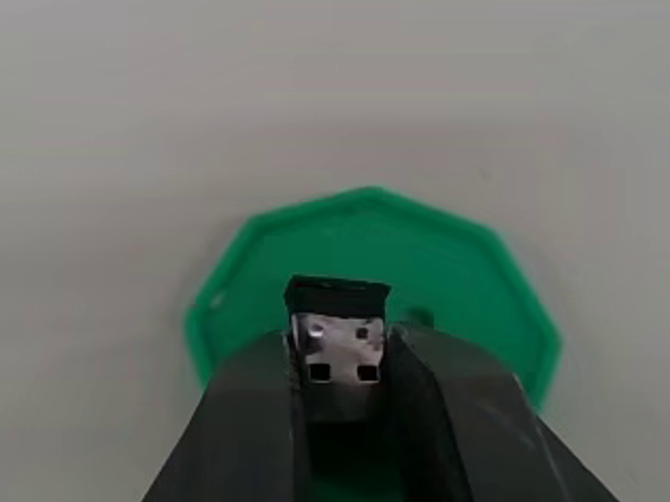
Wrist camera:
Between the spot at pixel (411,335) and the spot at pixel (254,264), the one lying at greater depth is the spot at pixel (254,264).
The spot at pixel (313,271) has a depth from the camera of 5 inches.
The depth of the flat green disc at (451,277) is 5 inches.
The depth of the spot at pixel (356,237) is 5 inches.
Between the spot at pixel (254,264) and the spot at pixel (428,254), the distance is 1 inch.
